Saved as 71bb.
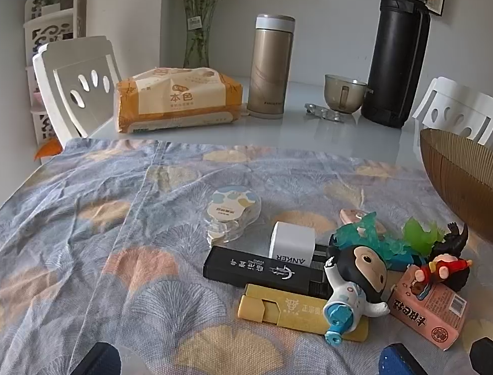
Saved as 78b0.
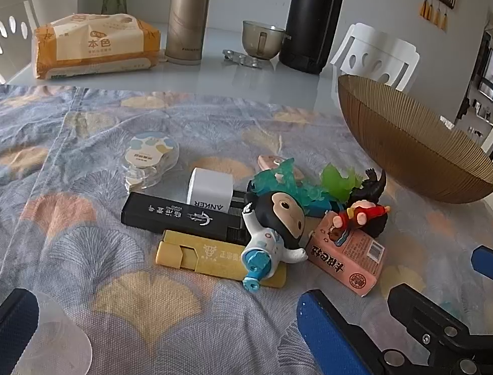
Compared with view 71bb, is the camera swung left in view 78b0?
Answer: no
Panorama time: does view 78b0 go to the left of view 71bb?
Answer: no
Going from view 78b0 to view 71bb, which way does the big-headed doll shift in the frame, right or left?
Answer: right
